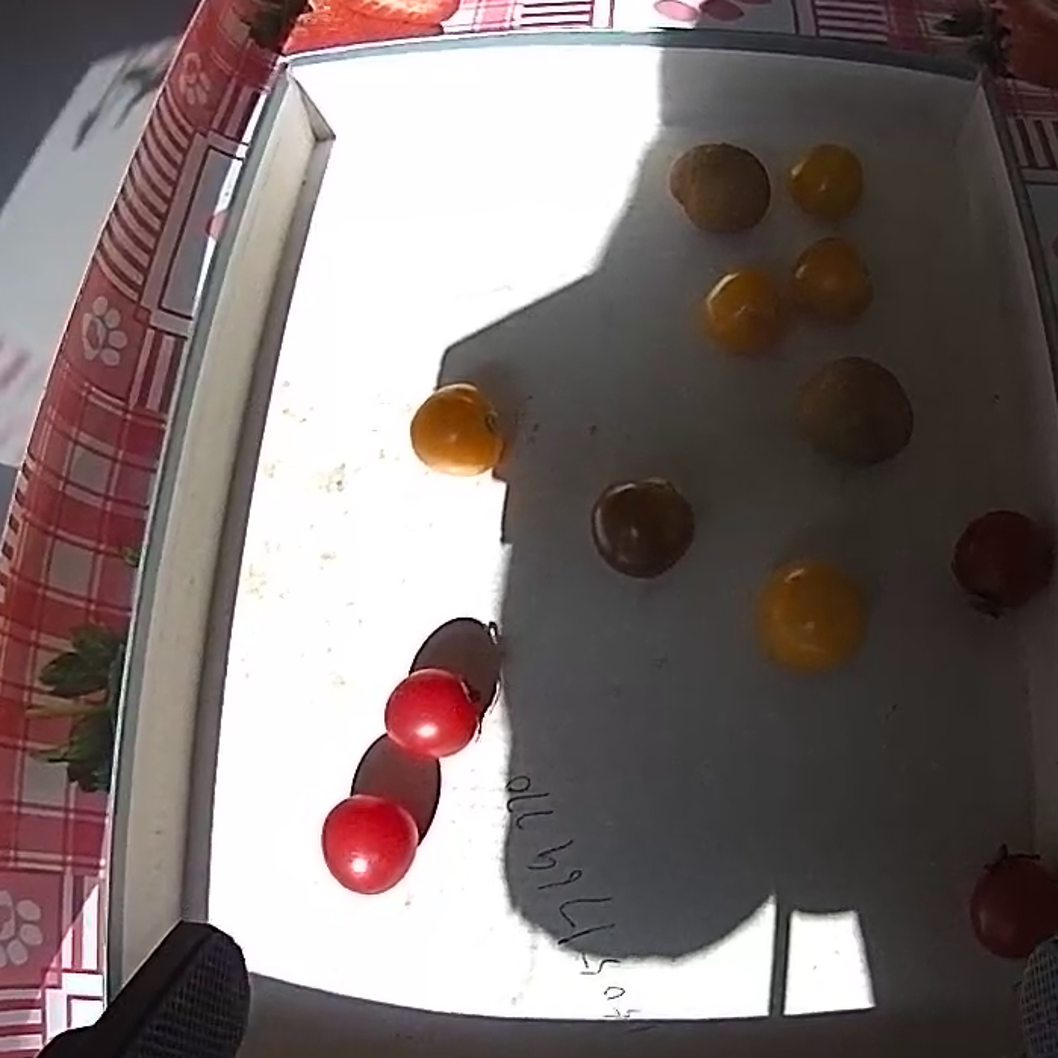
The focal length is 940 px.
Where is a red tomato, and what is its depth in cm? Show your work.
Position in the image: (373, 842)
Endpoints: (370, 796), (370, 893)
Size in pixels = 893 - 796 = 97 px
True size ~ 2.1 cm
Distance = focal length * true size / size in pixels = 940 * 2.1 / 97 = 20.4 cm
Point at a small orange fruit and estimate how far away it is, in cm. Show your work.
Position in the image: (810, 609)
Endpoints: (811, 560), (811, 671)
Size in pixels = 671 - 560 = 111 px
True size ~ 2.4 cm
Distance = focal length * true size / size in pixels = 940 * 2.4 / 111 = 20.3 cm
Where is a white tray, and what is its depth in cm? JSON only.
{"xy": [675, 957], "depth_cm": 19.6}
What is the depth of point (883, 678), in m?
0.209
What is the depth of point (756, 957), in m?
0.196
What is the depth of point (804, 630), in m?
0.198
